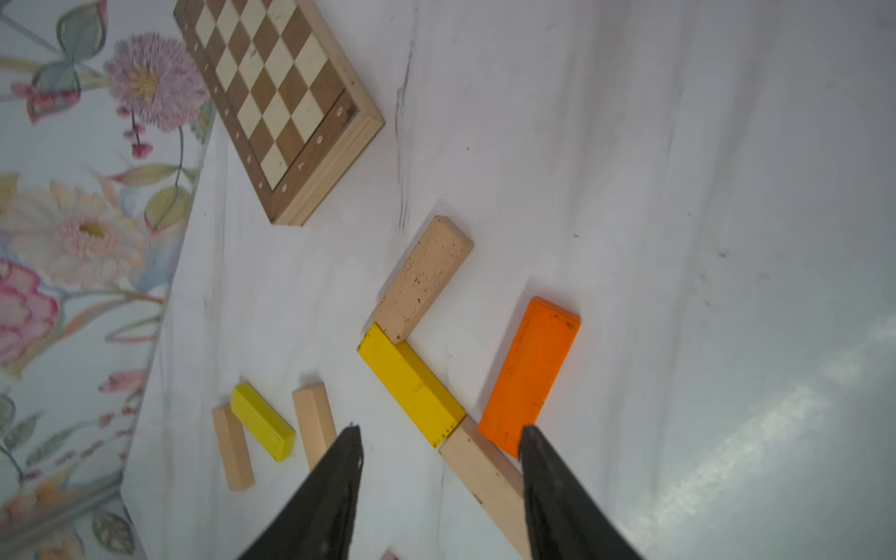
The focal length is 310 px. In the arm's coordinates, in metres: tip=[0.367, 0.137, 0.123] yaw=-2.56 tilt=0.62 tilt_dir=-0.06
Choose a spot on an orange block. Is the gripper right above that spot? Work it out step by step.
Orange block: pixel (549, 327)
Where the gripper would land: (524, 345)
Error right in the picture ≈ 0.014 m
Error up in the picture ≈ 0.011 m
Picture right, in the arm's axes = (cos(yaw), sin(yaw)) = (cos(-2.56), sin(-2.56)) = (-0.836, -0.549)
Picture up, in the arm's axes = (-sin(yaw), cos(yaw)) = (0.549, -0.836)
Move = error right · picture right + error up · picture up = 0.014 · (-0.836, -0.549) + 0.011 · (0.549, -0.836) = (-0.006, -0.017) m
Target = tip + move = (0.367, 0.137) + (-0.006, -0.017) = (0.361, 0.120) m
Length of the move = √((-0.006)² + (-0.017)²) = 0.018 m
Lined up (within 0.02 m)? 0.018 < 0.02, so yes
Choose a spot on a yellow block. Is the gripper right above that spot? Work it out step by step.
Yellow block: pixel (434, 411)
Where the gripper would land: (524, 345)
Error right in the picture ≈ -0.058 m
Error up in the picture ≈ -0.052 m
Picture right, in the arm's axes = (cos(yaw), sin(yaw)) = (cos(-2.56), sin(-2.56)) = (-0.836, -0.549)
Picture up, in the arm's axes = (-sin(yaw), cos(yaw)) = (0.549, -0.836)
Move = error right · picture right + error up · picture up = -0.058 · (-0.836, -0.549) + (-0.052) · (0.549, -0.836) = (0.020, 0.075) m
Target = tip + move = (0.367, 0.137) + (0.020, 0.075) = (0.387, 0.212) m
Length of the move = √(0.020² + 0.075²) = 0.078 m
Lined up (within 0.02 m)? 0.078 ≥ 0.02, so no
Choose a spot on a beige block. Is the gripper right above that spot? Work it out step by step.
Beige block: pixel (443, 248)
Where the gripper would land: (524, 345)
Error right in the picture ≈ -0.052 m
Error up in the picture ≈ 0.051 m
Picture right, in the arm's axes = (cos(yaw), sin(yaw)) = (cos(-2.56), sin(-2.56)) = (-0.836, -0.549)
Picture up, in the arm's axes = (-sin(yaw), cos(yaw)) = (0.549, -0.836)
Move = error right · picture right + error up · picture up = -0.052 · (-0.836, -0.549) + 0.051 · (0.549, -0.836) = (0.071, -0.014) m
Target = tip + move = (0.367, 0.137) + (0.071, -0.014) = (0.438, 0.123) m
Length of the move = √(0.071² + (-0.014)²) = 0.072 m
Lined up (within 0.02 m)? 0.072 ≥ 0.02, so no
